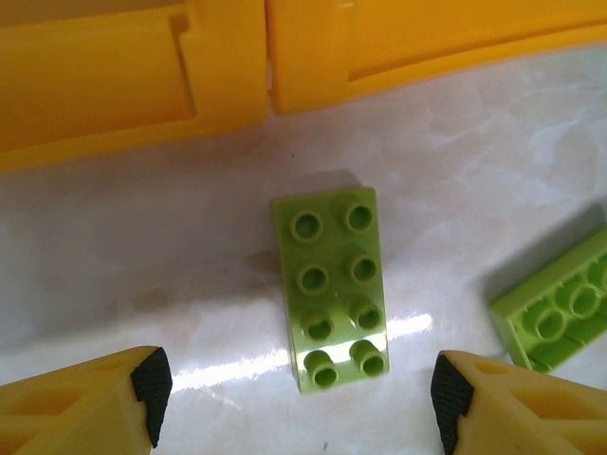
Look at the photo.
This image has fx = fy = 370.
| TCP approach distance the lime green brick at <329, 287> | 3 centimeters |
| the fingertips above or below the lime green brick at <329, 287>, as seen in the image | below |
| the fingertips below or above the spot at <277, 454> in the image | above |
